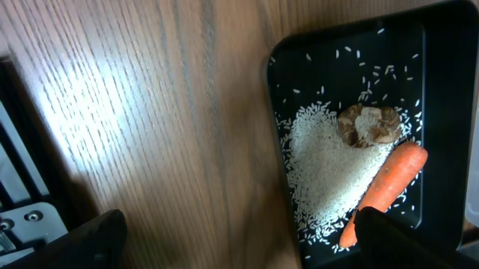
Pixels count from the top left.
Question: whats the distance gripper tips -> the carrot at x=405, y=163
Answer: 21.8 cm.

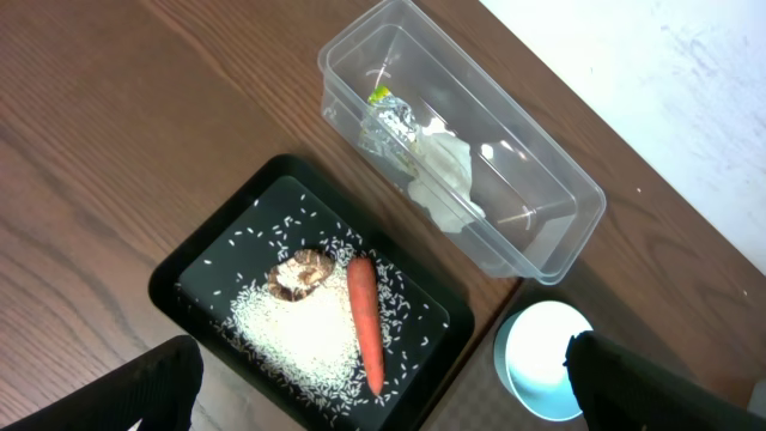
Question: whats the distance gripper tips -> the black tray at x=289, y=187
Answer: 34.4 cm.

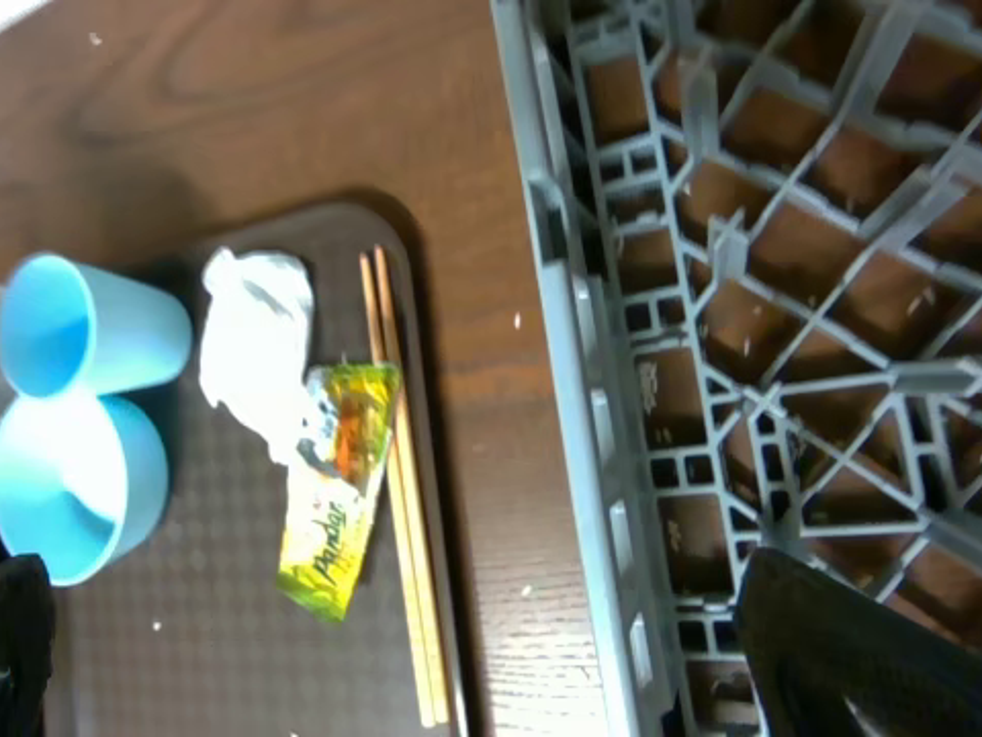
Question: whats the distance gripper tips -> the yellow-green snack wrapper at x=336, y=478
Answer: 24.6 cm.

